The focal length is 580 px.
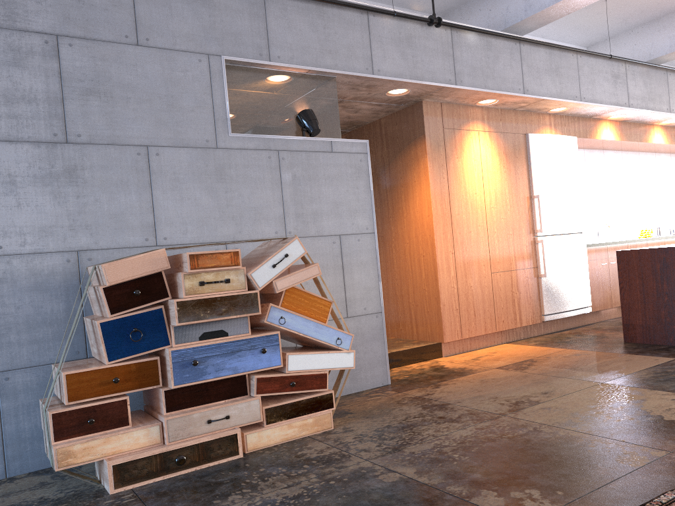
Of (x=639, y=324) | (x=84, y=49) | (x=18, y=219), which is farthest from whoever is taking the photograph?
(x=639, y=324)

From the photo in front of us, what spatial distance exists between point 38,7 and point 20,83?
1.68ft

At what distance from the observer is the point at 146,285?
3.33 metres

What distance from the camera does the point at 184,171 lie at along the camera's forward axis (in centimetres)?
417

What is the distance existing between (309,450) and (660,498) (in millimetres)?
1890

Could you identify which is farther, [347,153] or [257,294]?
[347,153]

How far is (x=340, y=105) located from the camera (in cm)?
600

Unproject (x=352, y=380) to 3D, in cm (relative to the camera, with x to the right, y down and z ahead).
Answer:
(-8, 96, 489)

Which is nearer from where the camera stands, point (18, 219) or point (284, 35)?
point (18, 219)

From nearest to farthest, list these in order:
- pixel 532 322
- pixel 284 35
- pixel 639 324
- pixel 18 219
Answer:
pixel 18 219, pixel 284 35, pixel 639 324, pixel 532 322

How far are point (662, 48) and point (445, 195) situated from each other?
4.11 metres

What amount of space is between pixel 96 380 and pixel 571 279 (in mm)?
5798

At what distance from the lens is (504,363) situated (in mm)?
5567

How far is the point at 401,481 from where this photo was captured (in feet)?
9.40

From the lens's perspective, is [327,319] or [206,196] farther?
[206,196]

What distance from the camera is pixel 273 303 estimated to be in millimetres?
3868

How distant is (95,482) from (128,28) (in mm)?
2935

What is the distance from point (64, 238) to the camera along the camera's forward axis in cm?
372

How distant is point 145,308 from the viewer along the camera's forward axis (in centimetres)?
342

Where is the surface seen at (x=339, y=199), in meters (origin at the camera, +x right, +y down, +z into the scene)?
(-0.20, -0.56, 4.90)

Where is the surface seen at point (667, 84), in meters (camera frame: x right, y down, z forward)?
(4.16, -2.48, 7.97)

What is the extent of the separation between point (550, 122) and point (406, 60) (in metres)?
2.72

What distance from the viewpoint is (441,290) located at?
20.2ft
